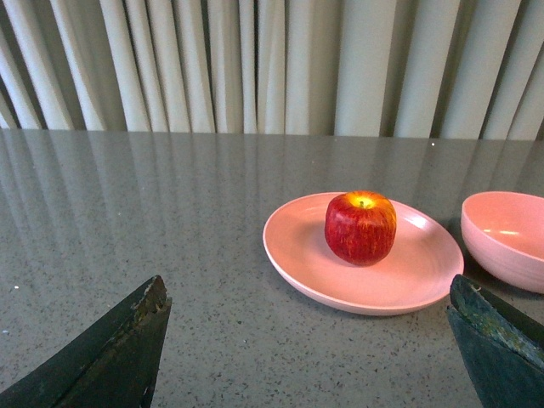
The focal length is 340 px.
Confirm or deny: the apple is wider than 0.027 m.
a: No
b: Yes
b
What's the as-the-crow-flies distance from the bowl at x=501, y=221 to the plate at x=412, y=278?
a: 0.094 m
b: 0.144 m
b
